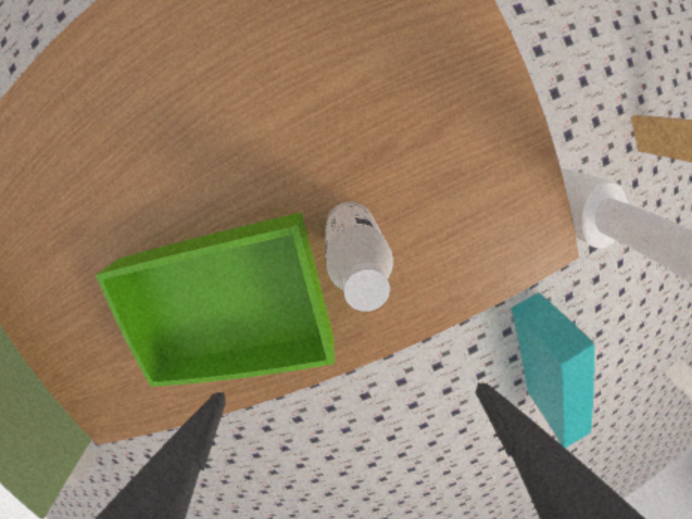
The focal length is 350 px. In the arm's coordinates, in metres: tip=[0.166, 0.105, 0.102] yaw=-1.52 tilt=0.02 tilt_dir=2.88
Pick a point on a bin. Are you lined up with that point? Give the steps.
Bin: pixel (222, 304)
Where the gripper would land: (339, 258)
Error right in the picture: about -0.134 m
Error up in the picture: about -0.103 m
Picture right, in the arm's axes = (cos(yaw), sin(yaw)) = (cos(-1.52), sin(-1.52)) = (0.051, -0.999)
Picture up, in the arm's axes = (-sin(yaw), cos(yaw)) = (0.999, 0.051)
Move = error right * picture right + error up * picture up = -0.134 * (0.051, -0.999) + (-0.103) * (0.999, 0.051) = (-0.110, 0.129) m
New position = tip + move = (0.166, 0.105) + (-0.110, 0.129) = (0.056, 0.234) m
Distance to move = sqrt((-0.110)^2 + 0.129^2) = 0.170 m
Lined up (within 0.02 m)? 0.170 >= 0.02, so no
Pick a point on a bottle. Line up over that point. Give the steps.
Bottle: pixel (358, 255)
Where the gripper would land: (339, 258)
Error right in the picture: about 0.013 m
Error up in the picture: about 0.005 m
Picture right, in the arm's axes = (cos(yaw), sin(yaw)) = (cos(-1.52), sin(-1.52)) = (0.051, -0.999)
Picture up, in the arm's axes = (-sin(yaw), cos(yaw)) = (0.999, 0.051)
Move = error right * picture right + error up * picture up = 0.013 * (0.051, -0.999) + 0.005 * (0.999, 0.051) = (0.006, -0.013) m
New position = tip + move = (0.166, 0.105) + (0.006, -0.013) = (0.172, 0.092) m
Distance to move = sqrt(0.006^2 + (-0.013)^2) = 0.014 m
Lined up before the move (within 0.02 m)? 0.014 < 0.02, so yes
